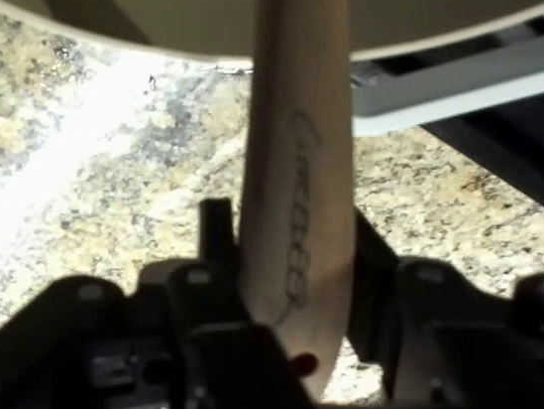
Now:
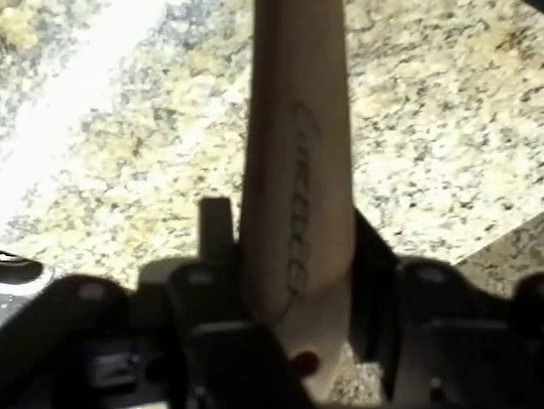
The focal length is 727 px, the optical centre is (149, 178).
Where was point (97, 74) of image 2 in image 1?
[80, 179]
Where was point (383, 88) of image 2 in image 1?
hidden
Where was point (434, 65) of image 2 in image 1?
[402, 197]
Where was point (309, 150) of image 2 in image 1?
moved
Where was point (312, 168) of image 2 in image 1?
moved
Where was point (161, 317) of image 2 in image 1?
on the gripper
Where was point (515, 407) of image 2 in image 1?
on the gripper
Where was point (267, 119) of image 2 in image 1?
moved
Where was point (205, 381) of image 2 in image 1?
on the gripper
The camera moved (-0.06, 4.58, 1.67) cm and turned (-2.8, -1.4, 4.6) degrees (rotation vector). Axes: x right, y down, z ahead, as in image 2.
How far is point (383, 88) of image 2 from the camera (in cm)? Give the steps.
Same point in image 1: hidden, so can't triangulate
Depth by eye ≈ 45.9 cm
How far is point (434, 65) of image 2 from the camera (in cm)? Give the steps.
Same point in image 1: (402, 197)
Lens distortion: small
Corrected for the turn = (402, 197) rotated by (2.8, 1.4, -4.6) degrees = (422, 140)
Parallax in y = 140 − 65 = 75 px
Pixels from centre = 140 − 178 = -38 px
Depth = (focal length × move down − pixels from centre × move ahead) / parallax = (727 × 4.58 − (-38) × 1.67) / 75 = (3329.66 − (-63.46)) / 75 = 3393.12 / 75 = 45.2 cm
